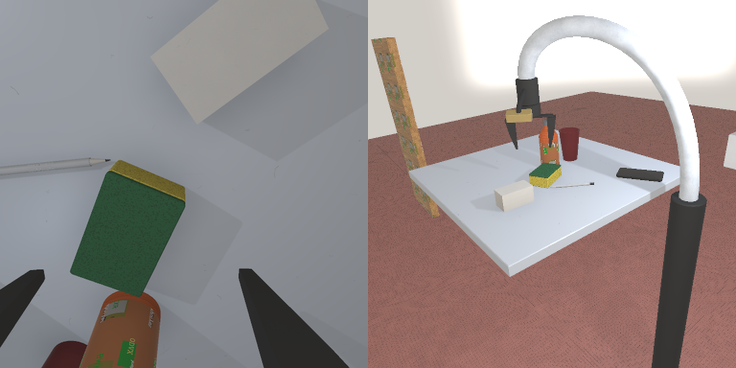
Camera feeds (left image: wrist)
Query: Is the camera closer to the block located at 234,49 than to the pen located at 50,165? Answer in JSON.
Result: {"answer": true}
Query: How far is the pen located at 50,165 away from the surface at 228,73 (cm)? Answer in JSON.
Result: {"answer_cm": 16.9}
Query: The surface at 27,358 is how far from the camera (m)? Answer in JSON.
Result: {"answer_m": 0.324}
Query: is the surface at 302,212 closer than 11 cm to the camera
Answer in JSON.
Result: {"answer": false}
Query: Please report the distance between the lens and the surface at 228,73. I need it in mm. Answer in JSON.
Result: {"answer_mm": 170}
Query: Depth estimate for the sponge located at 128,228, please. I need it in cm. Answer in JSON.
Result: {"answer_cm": 21.9}
